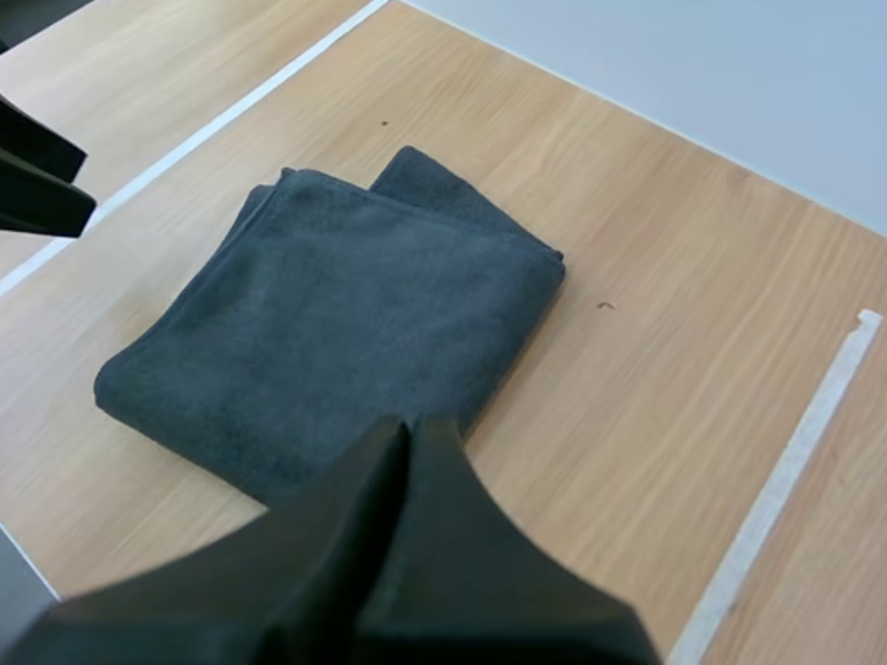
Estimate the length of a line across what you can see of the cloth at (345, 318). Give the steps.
Physical size ≈ 22.4 cm
Opposite edges: (223, 478), (456, 176)
Size in pixels = √((456 - 223)² + (478 - 176)²) = 381 px
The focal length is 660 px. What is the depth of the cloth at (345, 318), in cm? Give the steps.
Depth = focal length × physical size / size in pixels = 660 × 22.4 / 381 = 38.8 cm
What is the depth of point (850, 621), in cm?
29.9
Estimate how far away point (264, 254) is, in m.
0.41
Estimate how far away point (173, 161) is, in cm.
47.3
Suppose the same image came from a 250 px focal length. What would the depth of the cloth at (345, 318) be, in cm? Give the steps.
Depth = focal length × physical size / size in pixels = 250 × 22.4 / 381 = 14.7 cm
